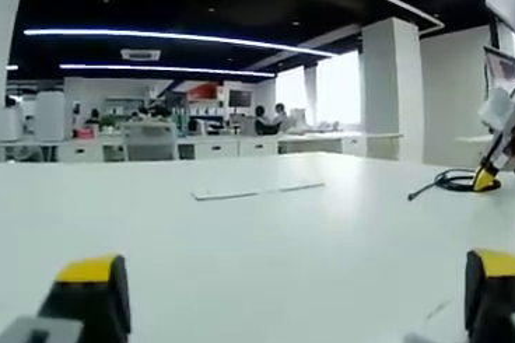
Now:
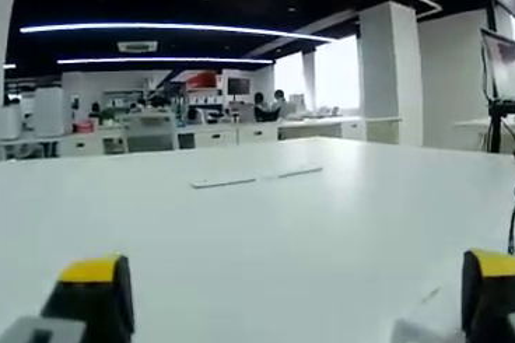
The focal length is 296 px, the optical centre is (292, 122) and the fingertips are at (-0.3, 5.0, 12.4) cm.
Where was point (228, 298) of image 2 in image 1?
[232, 311]
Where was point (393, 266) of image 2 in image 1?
[398, 282]
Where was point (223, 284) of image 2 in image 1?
[226, 297]
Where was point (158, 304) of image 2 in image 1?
[157, 310]
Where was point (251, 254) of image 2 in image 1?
[254, 267]
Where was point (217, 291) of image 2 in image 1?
[220, 304]
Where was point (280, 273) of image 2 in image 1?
[285, 287]
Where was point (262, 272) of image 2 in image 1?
[266, 286]
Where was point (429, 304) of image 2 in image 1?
[436, 318]
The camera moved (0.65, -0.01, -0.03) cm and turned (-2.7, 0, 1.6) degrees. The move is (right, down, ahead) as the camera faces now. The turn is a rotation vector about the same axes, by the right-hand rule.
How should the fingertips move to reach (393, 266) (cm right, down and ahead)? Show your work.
In image 1: (398, 282)
Lens distortion: too large to triangulate
Depth by eye ≈ 22.9 cm
Right of the camera ≈ 9.0 cm
Down from the camera ≈ 12.8 cm
Offset = (right, down, depth) − fingertips = (9.0, 12.8, 22.9) − (-0.3, 5.0, 12.4) = (9.3, 7.8, 10.5) cm
Between the fingers? no
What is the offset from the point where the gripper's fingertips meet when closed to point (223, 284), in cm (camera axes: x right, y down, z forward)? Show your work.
In image 1: (226, 297)
Lens distortion: too large to triangulate
Depth by eye ≈ 21.3 cm
Right of the camera ≈ -5.8 cm
Down from the camera ≈ 13.4 cm
Offset = (right, down, depth) − fingertips = (-5.8, 13.4, 21.3) − (-0.3, 5.0, 12.4) = (-5.5, 8.4, 8.9) cm
Between the fingers? no
